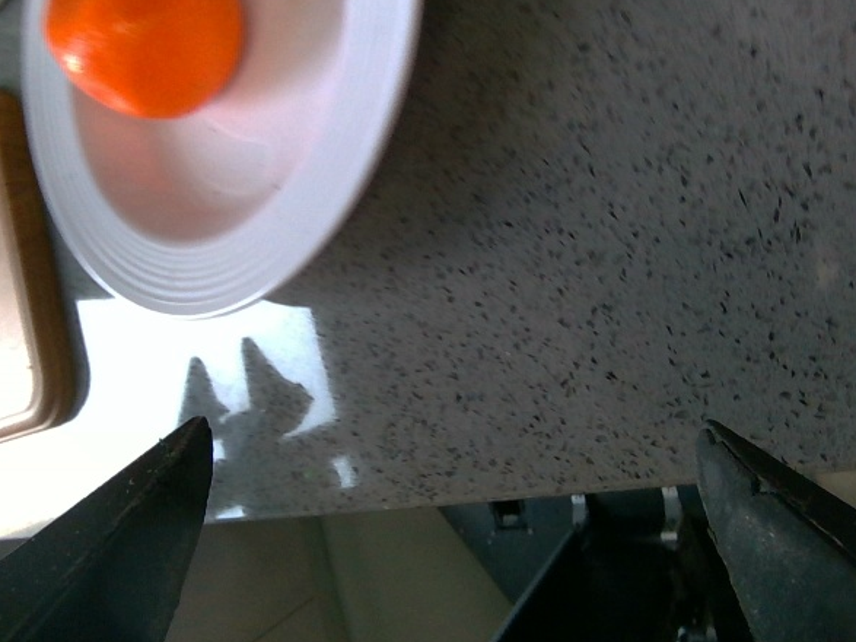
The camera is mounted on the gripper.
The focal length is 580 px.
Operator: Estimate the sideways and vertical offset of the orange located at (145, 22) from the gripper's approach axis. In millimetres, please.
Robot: To center the orange located at (145, 22) on the tool axis, the gripper moves 97 millimetres to the left and 55 millimetres up.
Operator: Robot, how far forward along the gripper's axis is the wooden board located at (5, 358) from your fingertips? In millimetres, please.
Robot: 213 millimetres ahead.
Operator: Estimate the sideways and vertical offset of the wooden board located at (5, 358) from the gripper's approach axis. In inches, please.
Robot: It's 10.0 inches to the left and 5.3 inches down.
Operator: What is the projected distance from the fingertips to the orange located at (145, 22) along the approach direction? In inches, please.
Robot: Roughly 5.6 inches.
